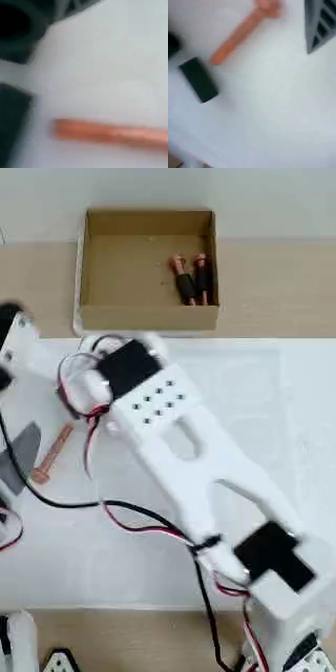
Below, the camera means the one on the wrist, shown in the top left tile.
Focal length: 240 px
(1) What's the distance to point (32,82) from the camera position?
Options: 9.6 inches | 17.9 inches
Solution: 9.6 inches
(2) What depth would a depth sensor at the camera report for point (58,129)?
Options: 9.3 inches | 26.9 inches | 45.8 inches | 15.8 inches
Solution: 9.3 inches
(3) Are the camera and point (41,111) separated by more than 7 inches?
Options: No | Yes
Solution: Yes
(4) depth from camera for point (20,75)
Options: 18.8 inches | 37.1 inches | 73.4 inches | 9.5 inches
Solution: 9.5 inches
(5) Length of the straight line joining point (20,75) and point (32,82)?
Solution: 0.5 inches
